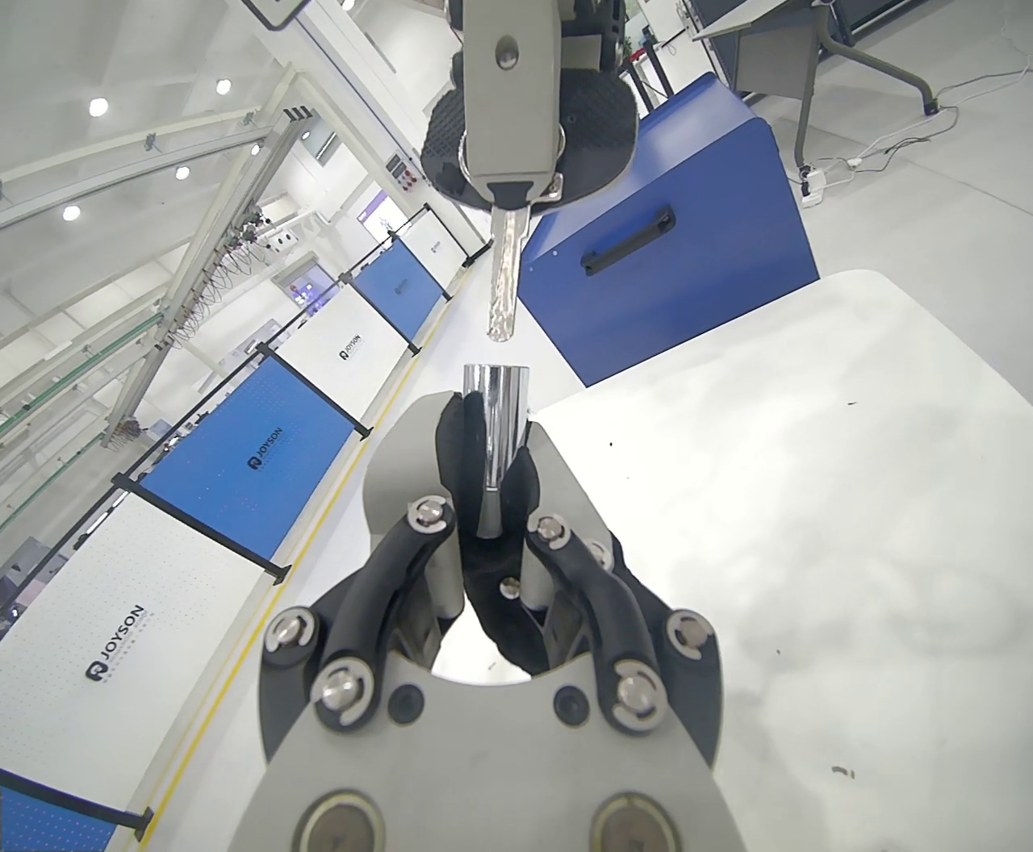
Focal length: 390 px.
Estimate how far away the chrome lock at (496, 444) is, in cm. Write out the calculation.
True size ≈ 4.7 cm
Endpoints: (496, 364), (496, 534)
Size in pixels = 534 − 364 = 170 px
Depth = focal length × true size ÷ size in pixels = 390 × 4.7 ÷ 170 = 10.8 cm
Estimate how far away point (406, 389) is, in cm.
393.8
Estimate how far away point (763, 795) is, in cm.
22.1
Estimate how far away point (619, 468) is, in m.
0.502
